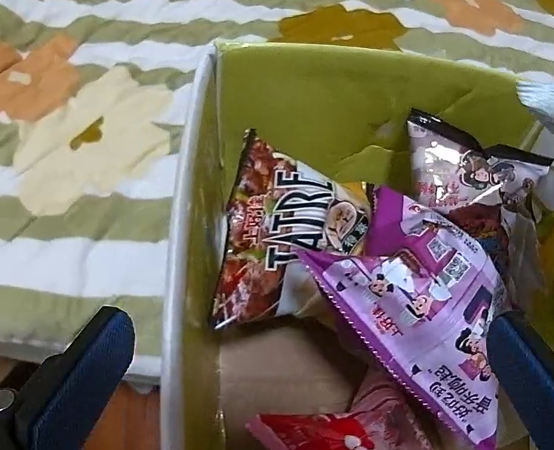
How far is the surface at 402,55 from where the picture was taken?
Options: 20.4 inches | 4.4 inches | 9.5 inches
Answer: 9.5 inches
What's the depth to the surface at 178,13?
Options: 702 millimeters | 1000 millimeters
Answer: 702 millimeters
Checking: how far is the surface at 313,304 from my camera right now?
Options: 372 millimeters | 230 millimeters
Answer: 230 millimeters
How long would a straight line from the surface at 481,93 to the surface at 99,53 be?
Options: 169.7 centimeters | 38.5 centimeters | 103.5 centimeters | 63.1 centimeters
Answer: 63.1 centimeters
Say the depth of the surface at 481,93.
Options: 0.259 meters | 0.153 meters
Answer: 0.259 meters
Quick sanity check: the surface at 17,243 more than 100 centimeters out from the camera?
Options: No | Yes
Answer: No
